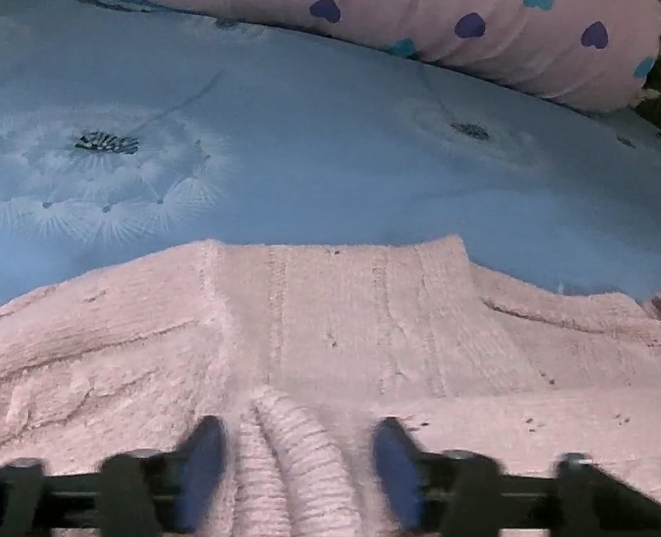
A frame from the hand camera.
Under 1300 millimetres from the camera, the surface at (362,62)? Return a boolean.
True
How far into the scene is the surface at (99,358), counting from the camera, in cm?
About 16.5 centimetres.
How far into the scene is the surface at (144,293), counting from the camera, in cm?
About 19.0 centimetres.
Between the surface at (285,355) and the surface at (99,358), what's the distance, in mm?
About 69 millimetres.
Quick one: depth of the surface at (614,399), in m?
About 0.203 metres.
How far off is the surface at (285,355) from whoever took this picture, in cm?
About 19.8 centimetres.
